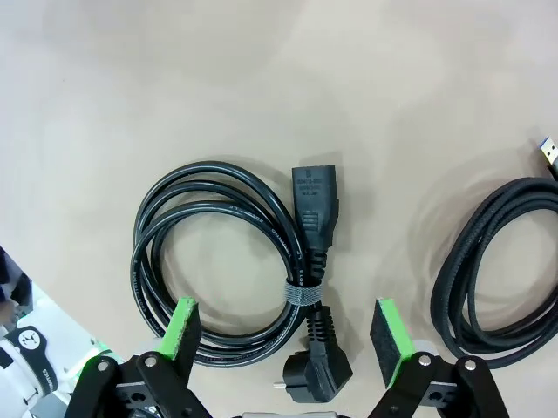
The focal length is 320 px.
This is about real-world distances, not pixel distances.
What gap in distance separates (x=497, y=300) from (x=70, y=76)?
1.138 ft

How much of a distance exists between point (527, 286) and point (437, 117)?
0.126 m

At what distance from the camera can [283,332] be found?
7.09 inches

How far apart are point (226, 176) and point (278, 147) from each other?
1.40 inches

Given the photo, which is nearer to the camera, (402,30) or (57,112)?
(402,30)

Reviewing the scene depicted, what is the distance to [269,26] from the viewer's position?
155mm

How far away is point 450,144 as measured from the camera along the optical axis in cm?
15.1

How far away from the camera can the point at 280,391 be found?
0.740ft

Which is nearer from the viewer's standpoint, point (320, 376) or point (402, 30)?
point (402, 30)

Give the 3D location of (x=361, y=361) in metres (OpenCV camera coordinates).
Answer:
(0.056, 0.102, 0.200)

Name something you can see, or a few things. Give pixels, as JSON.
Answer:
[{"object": "band", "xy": [302, 295]}, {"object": "coiled power cord", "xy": [223, 262]}]

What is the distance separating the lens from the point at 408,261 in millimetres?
174

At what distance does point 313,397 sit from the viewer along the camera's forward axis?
175 mm

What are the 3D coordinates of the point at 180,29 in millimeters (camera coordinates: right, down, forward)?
(-62, -115, 166)

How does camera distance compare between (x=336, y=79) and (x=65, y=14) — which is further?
(x=65, y=14)

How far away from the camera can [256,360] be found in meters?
0.187

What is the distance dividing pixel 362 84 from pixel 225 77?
3.02 inches

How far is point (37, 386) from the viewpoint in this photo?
33.2 centimetres
